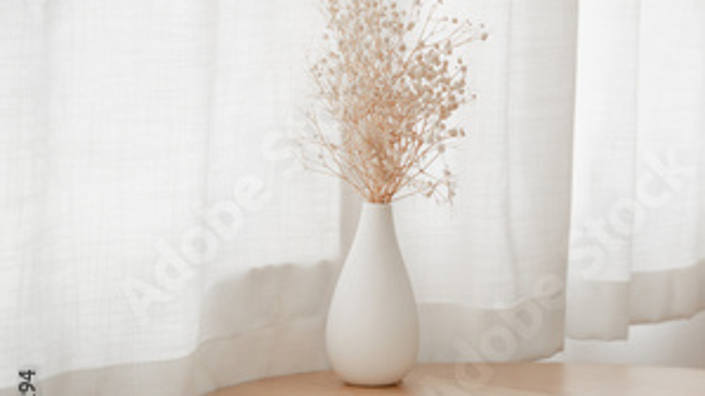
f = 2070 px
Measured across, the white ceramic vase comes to 0.08m.
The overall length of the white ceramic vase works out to 0.18m.
